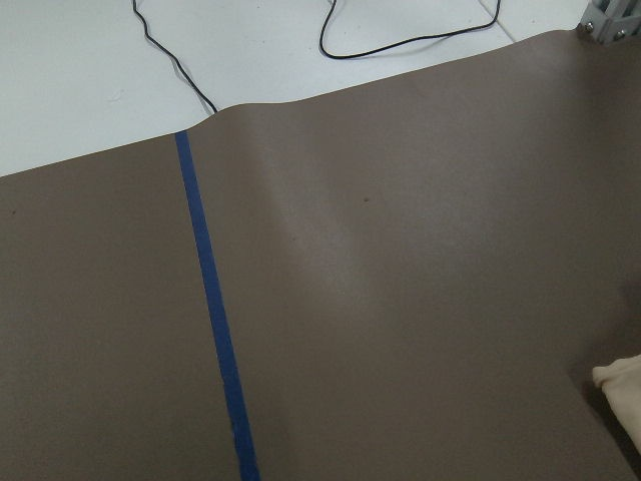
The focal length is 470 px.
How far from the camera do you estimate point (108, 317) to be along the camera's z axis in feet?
0.985

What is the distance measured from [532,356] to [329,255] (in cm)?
13.8

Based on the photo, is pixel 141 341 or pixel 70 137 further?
pixel 70 137

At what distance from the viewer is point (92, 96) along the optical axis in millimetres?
569

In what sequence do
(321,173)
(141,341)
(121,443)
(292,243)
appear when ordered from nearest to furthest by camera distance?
(121,443)
(141,341)
(292,243)
(321,173)

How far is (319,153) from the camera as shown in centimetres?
36.1

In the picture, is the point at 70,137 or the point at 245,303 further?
the point at 70,137

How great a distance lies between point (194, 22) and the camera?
637 millimetres

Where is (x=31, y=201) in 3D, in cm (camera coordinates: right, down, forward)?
(-22.0, -3.1, 35.4)

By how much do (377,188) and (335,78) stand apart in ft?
0.907

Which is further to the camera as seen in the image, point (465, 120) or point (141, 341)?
point (465, 120)

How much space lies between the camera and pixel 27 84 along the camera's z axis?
0.587 meters

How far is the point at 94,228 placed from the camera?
13.27 inches

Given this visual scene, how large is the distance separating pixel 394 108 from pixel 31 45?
540 mm

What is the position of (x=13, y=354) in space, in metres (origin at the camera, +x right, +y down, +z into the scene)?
(-0.193, 0.070, 0.291)

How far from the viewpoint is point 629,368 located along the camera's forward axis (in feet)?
0.849

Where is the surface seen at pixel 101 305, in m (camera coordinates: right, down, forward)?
(-0.144, 0.041, 0.305)

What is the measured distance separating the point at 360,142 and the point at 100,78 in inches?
15.75

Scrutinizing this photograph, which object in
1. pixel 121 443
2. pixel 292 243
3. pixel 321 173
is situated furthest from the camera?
pixel 321 173

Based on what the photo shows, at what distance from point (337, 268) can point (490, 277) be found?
0.099 metres

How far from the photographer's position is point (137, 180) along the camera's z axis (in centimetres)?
35.8

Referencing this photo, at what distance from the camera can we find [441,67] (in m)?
0.404

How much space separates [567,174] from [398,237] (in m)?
0.136
